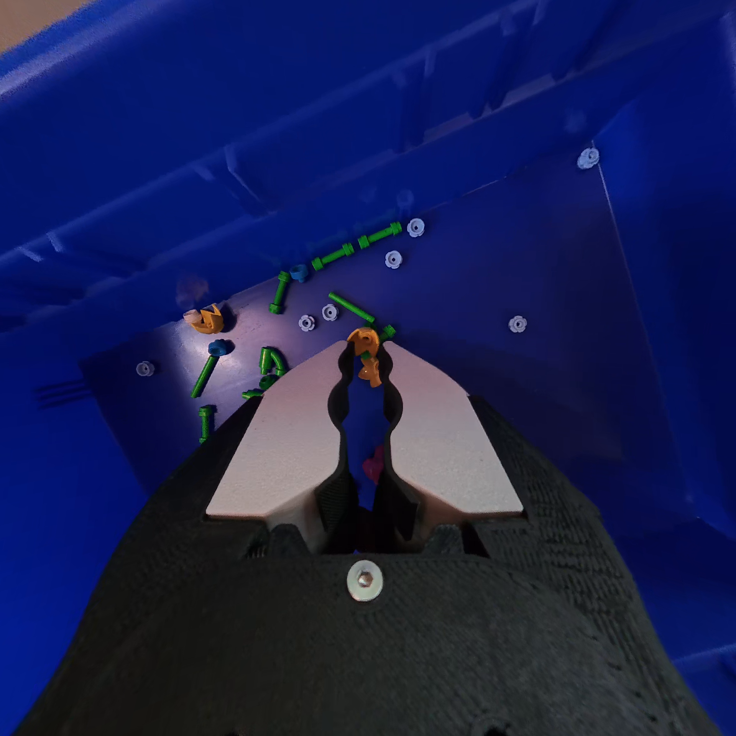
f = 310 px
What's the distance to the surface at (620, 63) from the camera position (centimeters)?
The camera sees the surface at (620, 63) at a depth of 9 cm.
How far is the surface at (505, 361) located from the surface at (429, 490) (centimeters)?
The distance of the surface at (505, 361) from the surface at (429, 490) is about 10 cm.
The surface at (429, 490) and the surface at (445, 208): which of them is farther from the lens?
Checking the surface at (429, 490) against the surface at (445, 208), the farther from the camera turns out to be the surface at (445, 208).
